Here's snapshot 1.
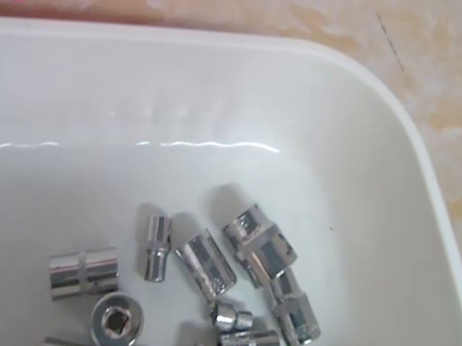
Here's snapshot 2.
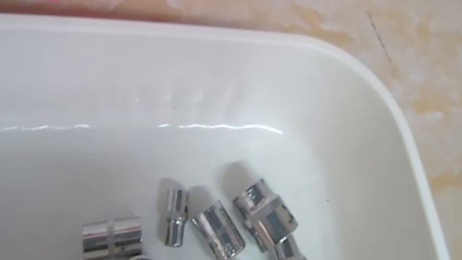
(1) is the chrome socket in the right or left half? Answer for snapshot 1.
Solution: Left
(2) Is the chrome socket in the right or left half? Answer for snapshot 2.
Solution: Left
